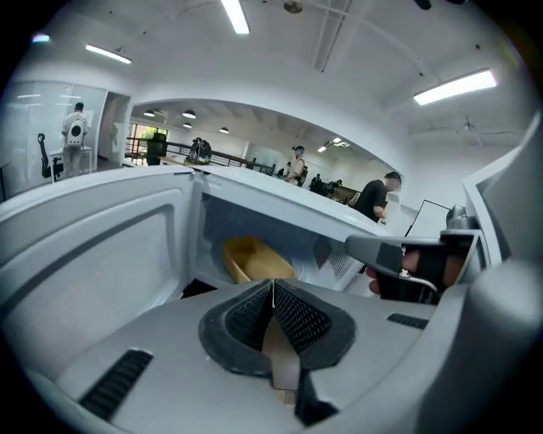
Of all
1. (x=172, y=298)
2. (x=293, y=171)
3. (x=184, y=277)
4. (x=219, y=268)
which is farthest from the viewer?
(x=293, y=171)

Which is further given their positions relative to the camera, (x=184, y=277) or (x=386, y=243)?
(x=184, y=277)

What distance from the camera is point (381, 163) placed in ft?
7.525

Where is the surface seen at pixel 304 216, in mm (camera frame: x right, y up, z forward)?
(45, 0, 175)

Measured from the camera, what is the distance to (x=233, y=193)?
0.176 m

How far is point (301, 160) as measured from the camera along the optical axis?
266.3 cm

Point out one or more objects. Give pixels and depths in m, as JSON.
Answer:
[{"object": "yellow food container", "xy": [255, 258], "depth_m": 0.329}]

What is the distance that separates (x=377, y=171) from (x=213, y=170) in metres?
4.671

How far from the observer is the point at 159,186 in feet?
0.352

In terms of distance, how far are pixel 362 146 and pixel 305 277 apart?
2.985 meters

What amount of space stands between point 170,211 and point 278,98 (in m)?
2.933

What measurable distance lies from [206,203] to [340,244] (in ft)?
0.910

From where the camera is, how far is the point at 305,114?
2.037 meters

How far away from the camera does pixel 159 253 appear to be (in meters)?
0.141

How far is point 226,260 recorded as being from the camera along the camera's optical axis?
25.6cm

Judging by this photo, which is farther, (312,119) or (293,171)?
(293,171)

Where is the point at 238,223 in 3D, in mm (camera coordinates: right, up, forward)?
(-119, -26, 454)

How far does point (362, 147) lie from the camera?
2114 millimetres
